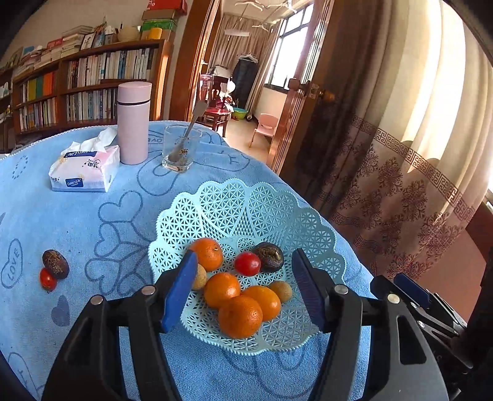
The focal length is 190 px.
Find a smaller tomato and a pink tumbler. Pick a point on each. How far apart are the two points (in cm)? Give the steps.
Smaller tomato: pixel (247, 262), depth ≈ 19.3 cm
Pink tumbler: pixel (134, 95), depth ≈ 23.7 cm
Offset in the image plane ≈ 30.3 cm
Depth offset = 23.7 − 19.3 = 4.4 cm
Total distance = √(offset in the image plane² + depth offset²) = √(30.3² + 4.4²) = 30.6 cm
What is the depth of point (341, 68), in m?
0.676
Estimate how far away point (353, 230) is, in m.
0.729
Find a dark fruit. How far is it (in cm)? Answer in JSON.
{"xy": [271, 256], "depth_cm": 21.3}
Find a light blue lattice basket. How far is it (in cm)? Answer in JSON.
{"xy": [242, 216], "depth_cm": 26.6}
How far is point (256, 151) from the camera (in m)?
2.651
